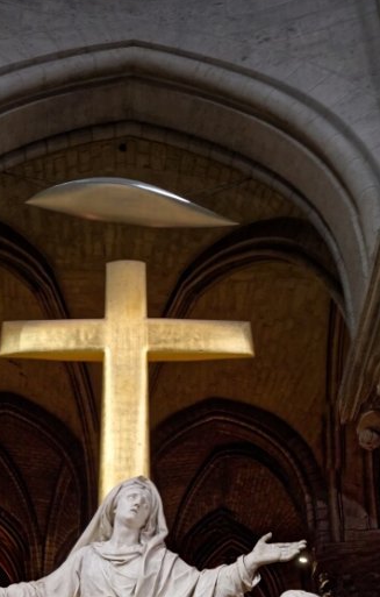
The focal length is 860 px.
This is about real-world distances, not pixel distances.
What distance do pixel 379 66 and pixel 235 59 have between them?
1.07 m

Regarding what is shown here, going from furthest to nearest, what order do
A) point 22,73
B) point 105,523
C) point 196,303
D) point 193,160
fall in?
point 196,303 > point 193,160 > point 22,73 > point 105,523

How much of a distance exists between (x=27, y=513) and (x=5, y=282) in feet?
20.7

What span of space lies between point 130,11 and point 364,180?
2573mm

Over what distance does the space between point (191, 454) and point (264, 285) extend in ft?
15.3

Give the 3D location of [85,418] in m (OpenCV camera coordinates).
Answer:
(-1.46, 1.66, 11.77)

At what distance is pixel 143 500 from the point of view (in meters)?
3.25

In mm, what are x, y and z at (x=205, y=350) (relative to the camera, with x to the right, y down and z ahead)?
(67, 249, 4084)

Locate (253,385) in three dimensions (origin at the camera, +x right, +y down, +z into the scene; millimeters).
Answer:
(888, 1234, 12205)

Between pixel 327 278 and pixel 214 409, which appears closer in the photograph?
pixel 327 278

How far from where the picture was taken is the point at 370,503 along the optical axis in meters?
11.3

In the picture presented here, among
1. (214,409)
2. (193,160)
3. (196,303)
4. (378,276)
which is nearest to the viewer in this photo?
(378,276)

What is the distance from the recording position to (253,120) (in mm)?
6483

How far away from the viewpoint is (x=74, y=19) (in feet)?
22.1

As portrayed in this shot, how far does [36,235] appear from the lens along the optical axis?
9778 millimetres

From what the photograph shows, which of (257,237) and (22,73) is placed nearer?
(22,73)

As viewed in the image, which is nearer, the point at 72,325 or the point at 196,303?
the point at 72,325

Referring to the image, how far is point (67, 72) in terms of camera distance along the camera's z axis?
6429 millimetres

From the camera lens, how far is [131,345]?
4.03 meters

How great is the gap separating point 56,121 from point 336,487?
682 centimetres

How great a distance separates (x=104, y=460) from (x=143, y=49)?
401cm

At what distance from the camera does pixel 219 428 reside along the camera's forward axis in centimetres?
1307

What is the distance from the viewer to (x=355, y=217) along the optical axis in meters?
5.81
